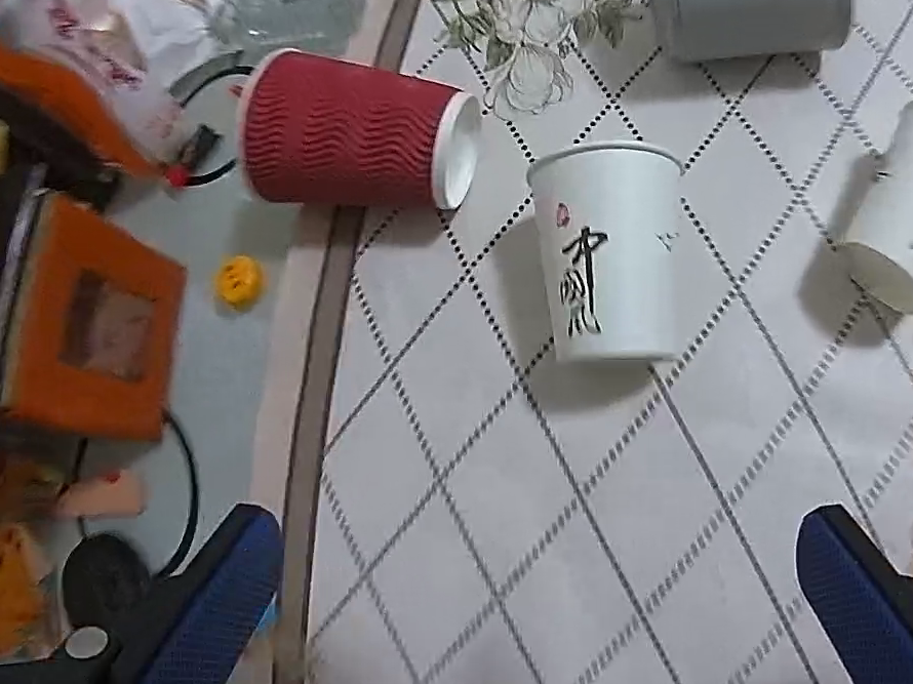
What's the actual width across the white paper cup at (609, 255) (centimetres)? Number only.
5.8

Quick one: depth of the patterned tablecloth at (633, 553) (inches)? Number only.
11.0

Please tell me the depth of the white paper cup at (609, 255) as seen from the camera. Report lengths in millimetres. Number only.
256

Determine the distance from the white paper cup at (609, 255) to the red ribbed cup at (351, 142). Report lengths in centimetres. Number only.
13.6

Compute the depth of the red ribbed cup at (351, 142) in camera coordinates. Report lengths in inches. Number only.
11.2

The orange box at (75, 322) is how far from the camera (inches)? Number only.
10.6

